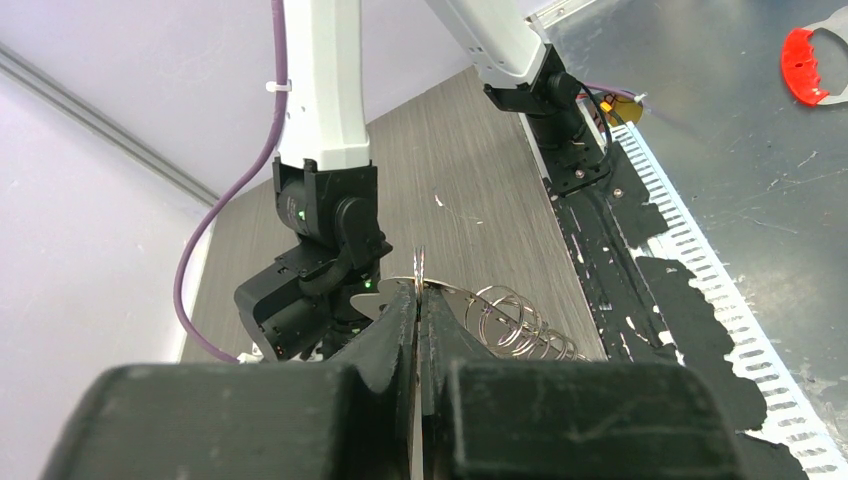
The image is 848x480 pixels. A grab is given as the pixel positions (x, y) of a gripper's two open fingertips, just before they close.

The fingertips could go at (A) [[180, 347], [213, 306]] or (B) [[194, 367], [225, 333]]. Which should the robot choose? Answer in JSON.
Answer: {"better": "A", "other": "finger_hits_object"}

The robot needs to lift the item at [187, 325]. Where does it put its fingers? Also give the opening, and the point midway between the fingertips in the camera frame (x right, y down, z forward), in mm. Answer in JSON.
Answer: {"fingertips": [[194, 346], [195, 308]], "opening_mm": 56, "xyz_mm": [-259, 95, 486]}

